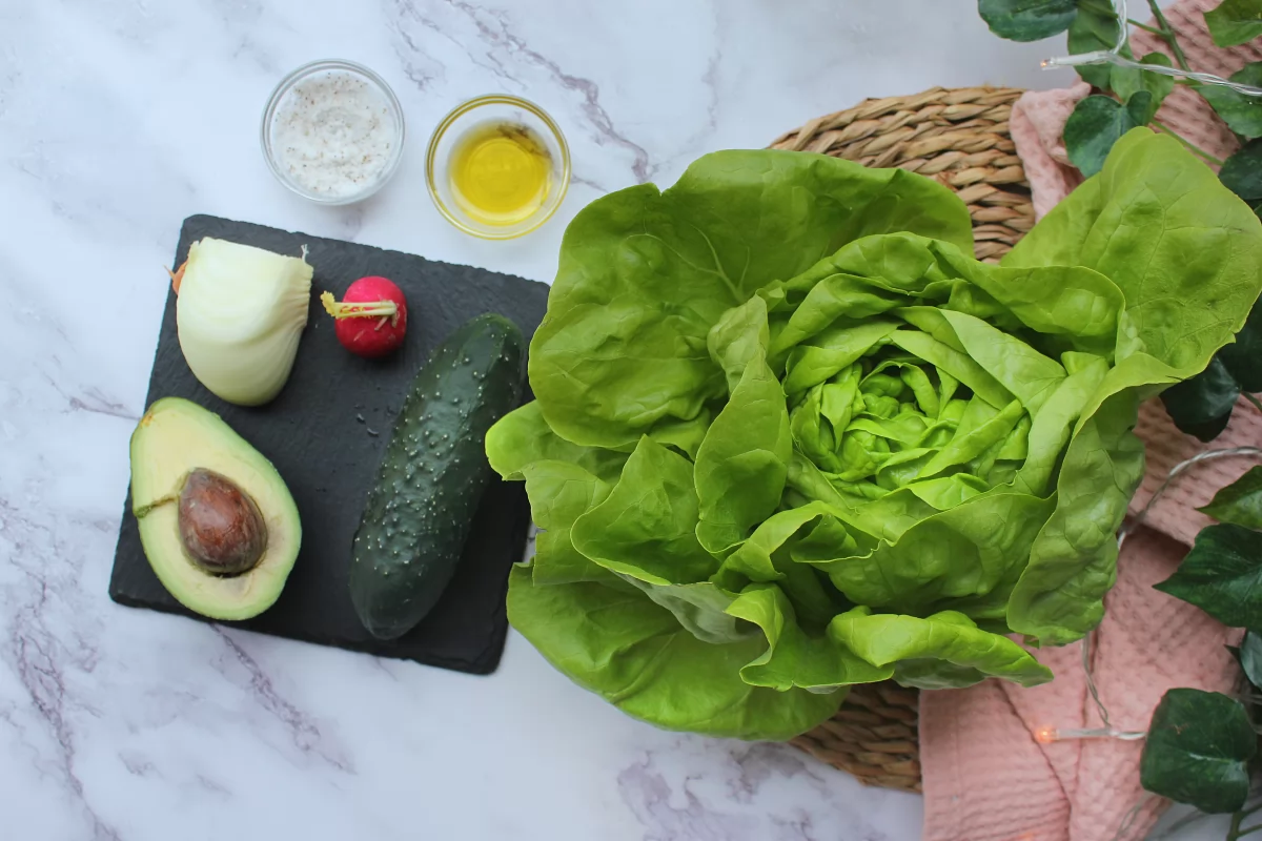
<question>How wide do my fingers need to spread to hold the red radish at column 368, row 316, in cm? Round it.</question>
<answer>3 centimetres</answer>
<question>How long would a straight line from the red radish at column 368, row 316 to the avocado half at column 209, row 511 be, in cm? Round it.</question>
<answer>11 centimetres</answer>
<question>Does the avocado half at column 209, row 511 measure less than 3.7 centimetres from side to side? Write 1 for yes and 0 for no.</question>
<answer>0</answer>
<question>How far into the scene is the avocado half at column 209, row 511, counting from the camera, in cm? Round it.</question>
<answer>68 centimetres</answer>
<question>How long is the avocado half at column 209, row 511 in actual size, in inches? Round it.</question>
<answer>4 inches</answer>
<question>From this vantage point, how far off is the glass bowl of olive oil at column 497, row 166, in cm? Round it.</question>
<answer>74 centimetres</answer>
